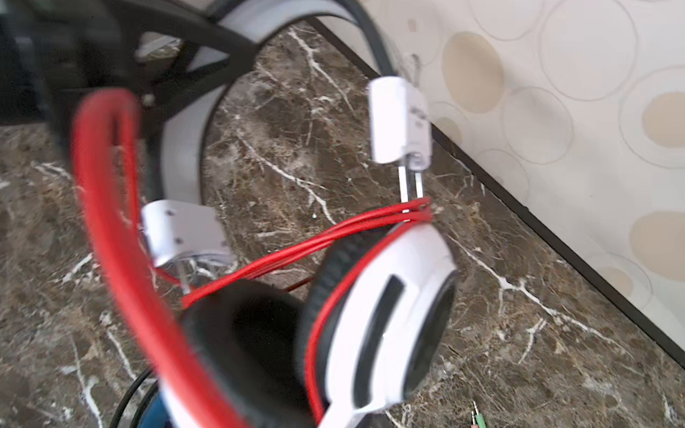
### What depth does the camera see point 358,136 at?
~56.5 cm

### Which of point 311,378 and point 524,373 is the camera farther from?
point 524,373

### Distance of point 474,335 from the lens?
~42.7 cm

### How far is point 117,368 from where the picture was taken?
~43.3 cm

